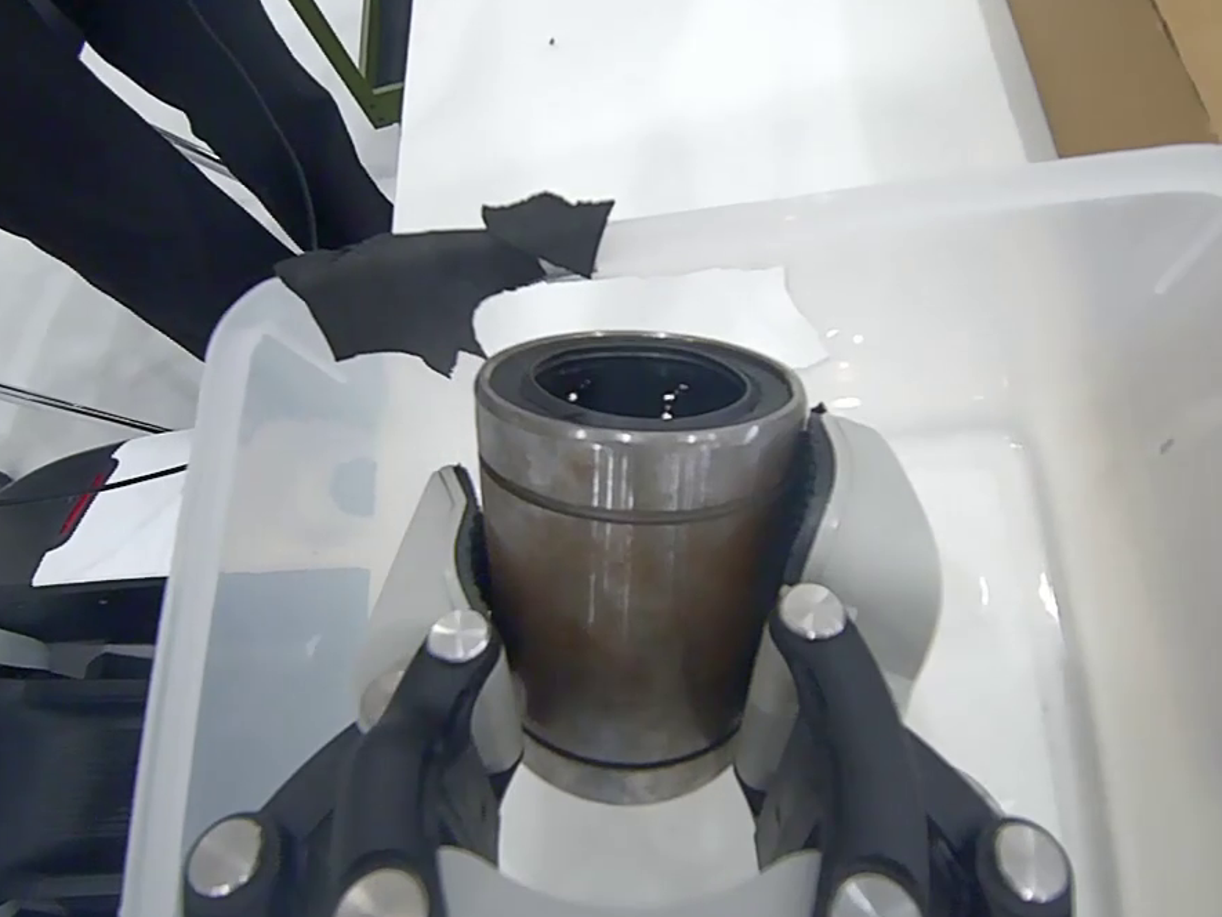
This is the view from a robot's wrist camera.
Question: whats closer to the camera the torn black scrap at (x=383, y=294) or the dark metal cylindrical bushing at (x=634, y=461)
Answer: The dark metal cylindrical bushing sits closer.

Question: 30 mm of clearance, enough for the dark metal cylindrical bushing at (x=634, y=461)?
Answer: No.

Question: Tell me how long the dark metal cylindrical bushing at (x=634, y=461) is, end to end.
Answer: 78 mm end to end.

